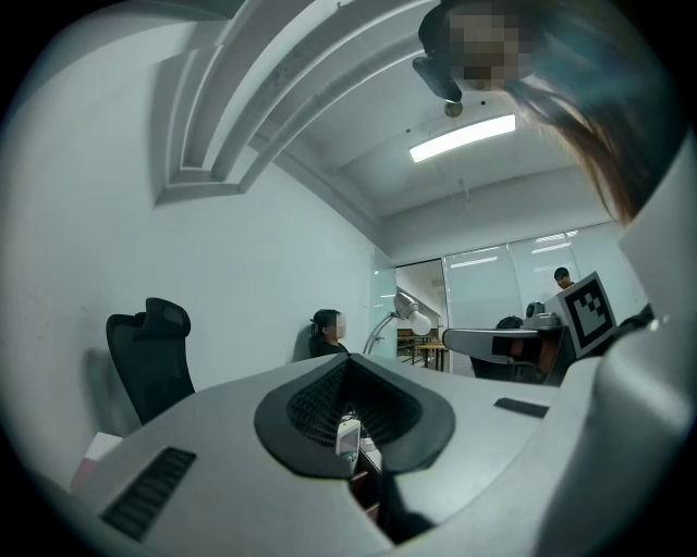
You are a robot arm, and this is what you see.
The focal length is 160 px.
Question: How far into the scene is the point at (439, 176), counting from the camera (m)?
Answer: ~2.369 m

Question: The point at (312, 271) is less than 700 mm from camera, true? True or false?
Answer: false

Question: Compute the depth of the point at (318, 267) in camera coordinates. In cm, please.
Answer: ~164.3 cm

